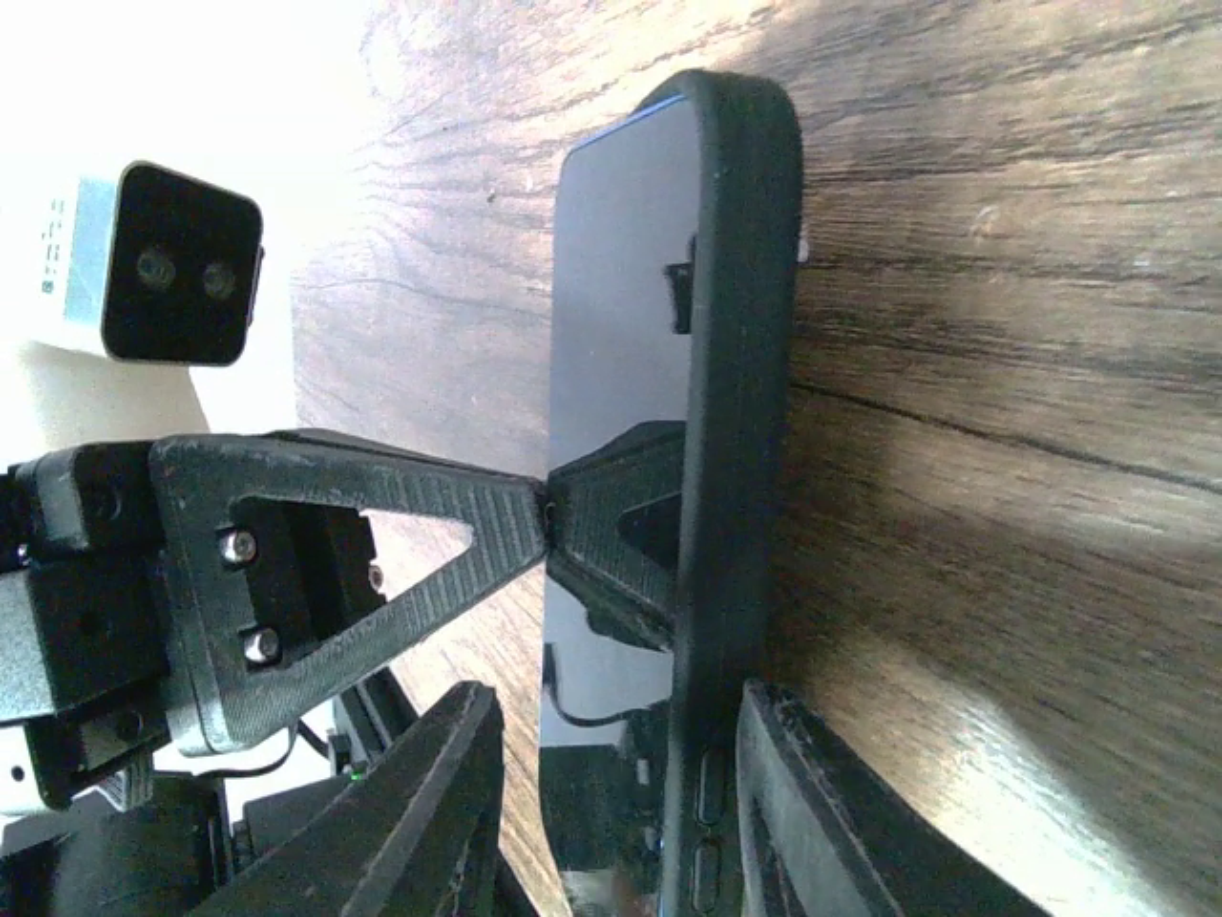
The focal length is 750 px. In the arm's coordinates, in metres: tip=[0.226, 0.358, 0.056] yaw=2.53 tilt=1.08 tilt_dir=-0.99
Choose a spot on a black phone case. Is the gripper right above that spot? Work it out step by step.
Black phone case: at (749, 224)
Where the gripper would land: (672, 713)
Offset right in the image ≈ 0.010 m
Offset up in the image ≈ 0.062 m
Image right, in the arm's axes = (cos(yaw), sin(yaw)) = (cos(2.53), sin(2.53)) = (-0.819, 0.574)
Image up, in the arm's axes = (-sin(yaw), cos(yaw)) = (-0.574, -0.819)
Move = offset right × image right + offset up × image up = 0.010 × (-0.819, 0.574) + 0.062 × (-0.574, -0.819) = (-0.044, -0.045) m
New position = tip + move = (0.226, 0.358) + (-0.044, -0.045) = (0.182, 0.313) m
Length of the move = √((-0.044)² + (-0.045)²) = 0.063 m
Lined up (within 0.02 m)? 0.063 ≥ 0.02, so no
